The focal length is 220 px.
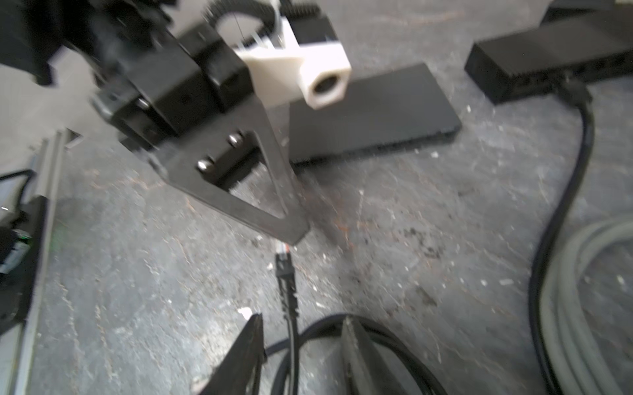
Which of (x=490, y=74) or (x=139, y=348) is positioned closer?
(x=139, y=348)

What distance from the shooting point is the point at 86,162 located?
37.9 centimetres

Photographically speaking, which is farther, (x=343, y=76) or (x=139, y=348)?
(x=139, y=348)

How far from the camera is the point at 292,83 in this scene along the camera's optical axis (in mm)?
155

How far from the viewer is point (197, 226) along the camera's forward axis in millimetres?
242

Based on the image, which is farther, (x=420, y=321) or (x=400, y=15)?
(x=400, y=15)

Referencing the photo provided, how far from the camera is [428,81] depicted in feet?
0.76

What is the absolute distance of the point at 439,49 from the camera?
0.30 meters

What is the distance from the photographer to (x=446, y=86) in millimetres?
258

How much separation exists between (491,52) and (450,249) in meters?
0.20

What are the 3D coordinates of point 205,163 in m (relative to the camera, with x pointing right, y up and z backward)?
(-0.052, 0.017, -0.119)

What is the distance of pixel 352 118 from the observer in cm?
23.3

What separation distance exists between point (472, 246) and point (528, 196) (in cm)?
6.2

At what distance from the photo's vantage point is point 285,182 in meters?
0.13

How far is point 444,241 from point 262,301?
0.15m

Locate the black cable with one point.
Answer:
(292, 325)

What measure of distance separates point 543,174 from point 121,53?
30.3 centimetres

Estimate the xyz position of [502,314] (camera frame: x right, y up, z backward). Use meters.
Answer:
(0.126, -0.069, -0.140)
